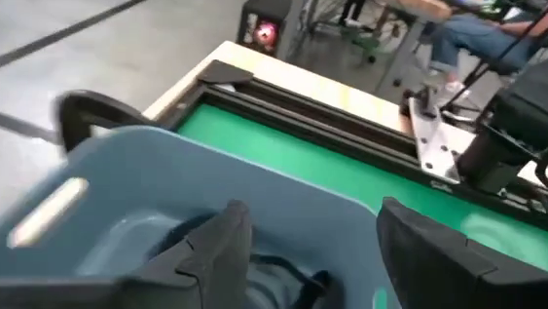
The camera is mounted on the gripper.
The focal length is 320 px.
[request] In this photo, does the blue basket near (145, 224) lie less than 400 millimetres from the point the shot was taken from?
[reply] yep
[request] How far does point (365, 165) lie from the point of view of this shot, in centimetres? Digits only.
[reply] 37.5
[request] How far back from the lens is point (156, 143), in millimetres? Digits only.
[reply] 220
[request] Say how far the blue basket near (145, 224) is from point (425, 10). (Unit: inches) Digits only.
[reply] 59.8
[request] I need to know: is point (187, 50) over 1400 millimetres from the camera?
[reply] yep
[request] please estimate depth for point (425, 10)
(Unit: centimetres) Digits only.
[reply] 136.2
